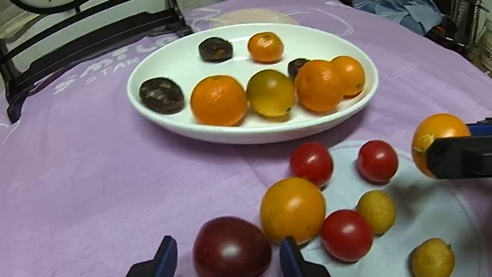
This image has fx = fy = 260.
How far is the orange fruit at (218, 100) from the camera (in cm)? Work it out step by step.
Real span ~ 4.3 cm
Edges: (190, 100), (246, 100)
Span in pixels = 246 - 190 = 56 px
Depth = focal length * real span / span in pixels = 260 * 4.3 / 56 = 20.0 cm
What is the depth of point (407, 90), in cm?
23.5
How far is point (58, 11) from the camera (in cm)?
30.8
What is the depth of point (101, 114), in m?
0.26
